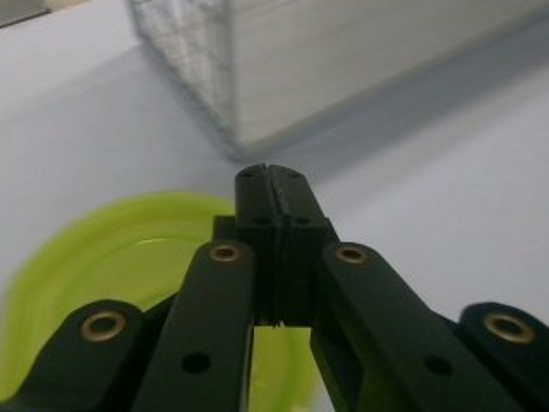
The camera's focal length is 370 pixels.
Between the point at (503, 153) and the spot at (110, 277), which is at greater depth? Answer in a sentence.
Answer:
Of the two, the point at (503, 153) and the spot at (110, 277), the farther is the point at (503, 153).
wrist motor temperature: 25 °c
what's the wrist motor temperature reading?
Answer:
25 °c
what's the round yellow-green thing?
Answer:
looks like a plate or shallow dish
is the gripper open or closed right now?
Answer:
closed
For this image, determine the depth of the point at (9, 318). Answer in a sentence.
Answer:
The range from the camera to the point at (9, 318) is 17.5cm.
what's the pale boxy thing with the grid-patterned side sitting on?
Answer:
a white surface
